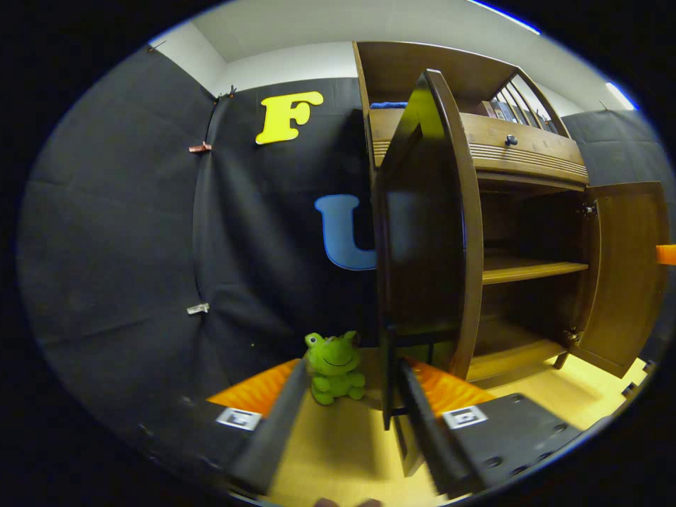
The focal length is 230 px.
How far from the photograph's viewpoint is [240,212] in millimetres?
766

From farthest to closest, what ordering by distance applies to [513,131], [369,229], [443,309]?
[369,229], [513,131], [443,309]

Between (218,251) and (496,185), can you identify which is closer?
(496,185)

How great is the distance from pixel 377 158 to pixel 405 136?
20.4cm

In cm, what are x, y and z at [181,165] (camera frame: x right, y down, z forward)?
(-62.2, -39.4, 66.4)

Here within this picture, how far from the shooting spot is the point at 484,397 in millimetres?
65

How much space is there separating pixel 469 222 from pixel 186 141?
1.02 metres

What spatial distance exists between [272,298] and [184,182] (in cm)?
61.0

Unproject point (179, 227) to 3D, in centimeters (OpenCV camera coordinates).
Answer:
(-60.1, -11.4, 69.3)

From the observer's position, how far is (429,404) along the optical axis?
0.07 m

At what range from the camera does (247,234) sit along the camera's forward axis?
0.77 m

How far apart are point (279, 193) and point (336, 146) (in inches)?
11.12

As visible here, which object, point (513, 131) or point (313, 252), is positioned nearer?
point (513, 131)

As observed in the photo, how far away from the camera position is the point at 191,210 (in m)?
0.72

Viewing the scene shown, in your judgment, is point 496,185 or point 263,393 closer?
point 263,393

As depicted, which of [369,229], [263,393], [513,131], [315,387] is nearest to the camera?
[263,393]

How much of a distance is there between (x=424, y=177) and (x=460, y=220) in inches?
2.36

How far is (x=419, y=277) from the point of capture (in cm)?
17.2

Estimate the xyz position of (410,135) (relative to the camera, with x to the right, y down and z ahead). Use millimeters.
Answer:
(56, -107, 150)

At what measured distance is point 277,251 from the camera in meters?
0.76

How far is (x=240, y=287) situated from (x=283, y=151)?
59.8 centimetres

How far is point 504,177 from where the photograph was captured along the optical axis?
0.31 meters

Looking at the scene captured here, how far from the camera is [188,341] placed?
2.275 feet
